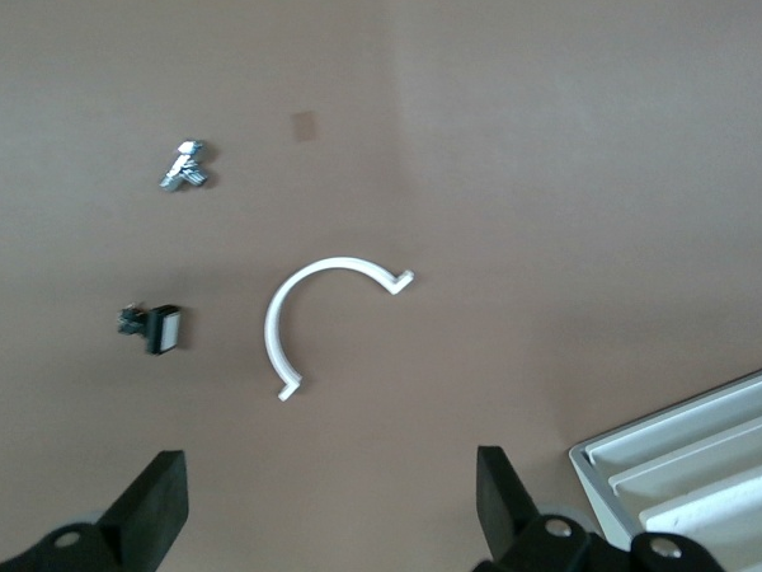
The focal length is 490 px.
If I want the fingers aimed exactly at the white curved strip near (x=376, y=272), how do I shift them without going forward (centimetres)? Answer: right: 2.2 cm, up: 3.0 cm
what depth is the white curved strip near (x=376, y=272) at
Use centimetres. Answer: approx. 52.4 cm
